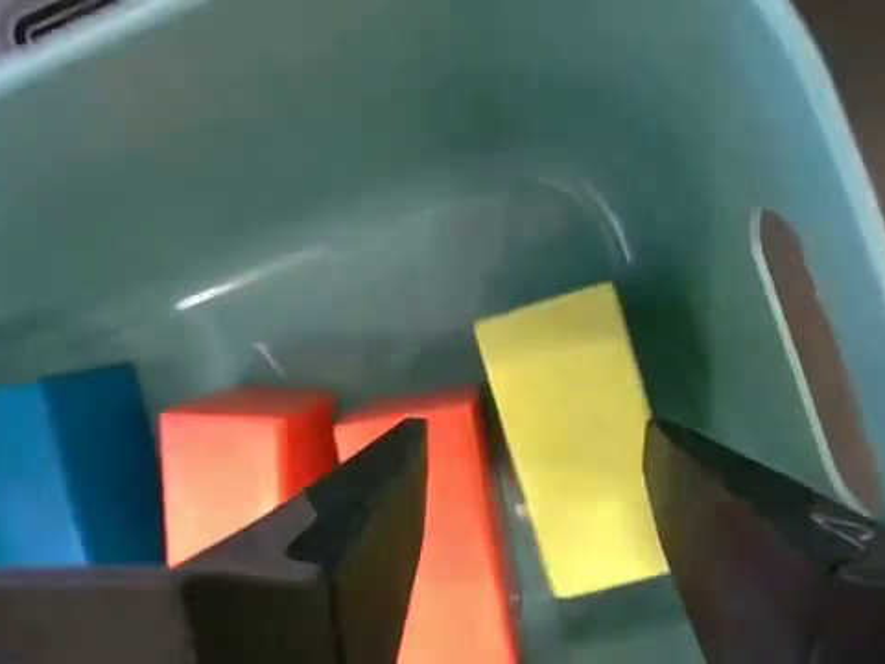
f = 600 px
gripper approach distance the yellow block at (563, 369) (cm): 1.1
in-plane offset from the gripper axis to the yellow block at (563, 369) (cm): right by 0.5, up by 1.0
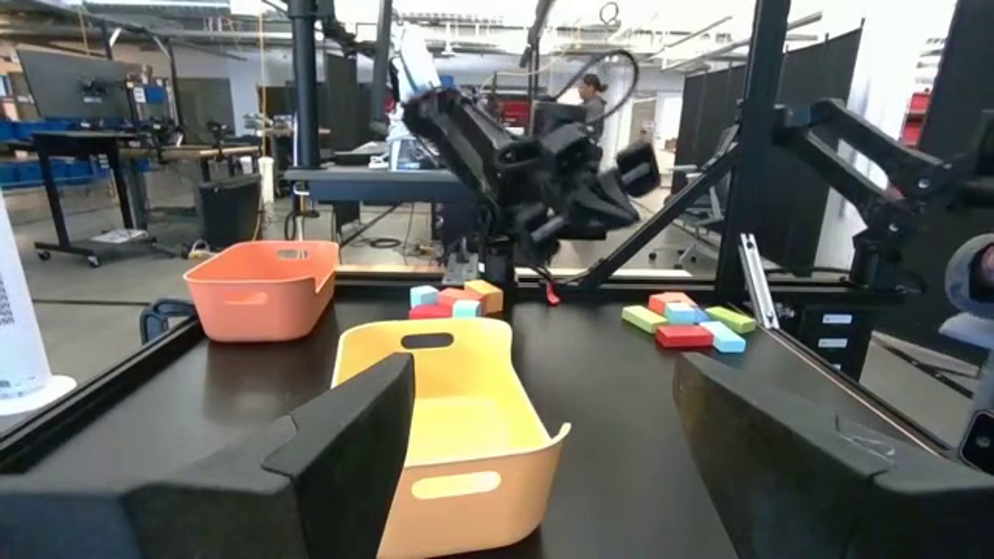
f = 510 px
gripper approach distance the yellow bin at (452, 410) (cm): 29.1
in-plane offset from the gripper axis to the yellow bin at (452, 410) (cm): left by 5.5, down by 20.6
